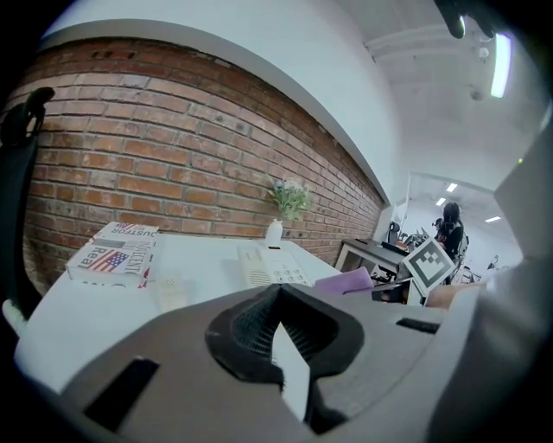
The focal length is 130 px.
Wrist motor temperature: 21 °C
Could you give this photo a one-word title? Workspace
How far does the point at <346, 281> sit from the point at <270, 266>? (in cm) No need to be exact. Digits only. 17
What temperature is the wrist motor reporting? 21 °C
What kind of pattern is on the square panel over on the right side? a black and white blocky marker
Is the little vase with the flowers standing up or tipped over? standing upright
